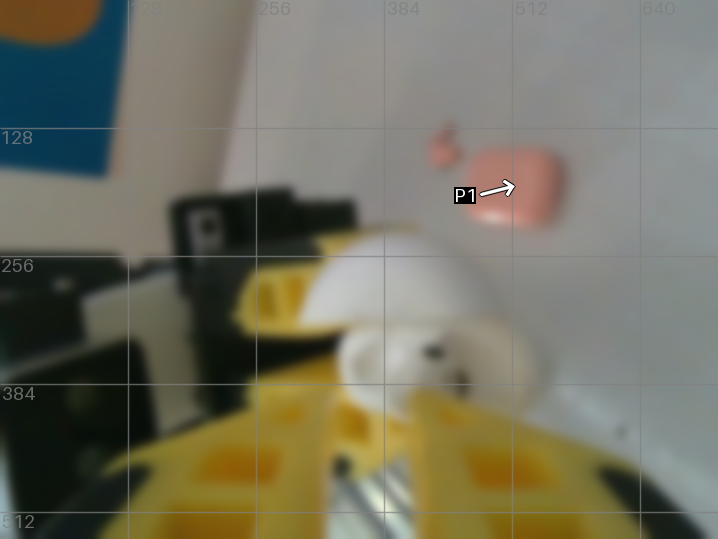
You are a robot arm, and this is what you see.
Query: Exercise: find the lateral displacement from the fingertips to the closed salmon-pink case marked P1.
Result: 3 inches right
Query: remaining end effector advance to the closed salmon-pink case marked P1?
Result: 8 inches
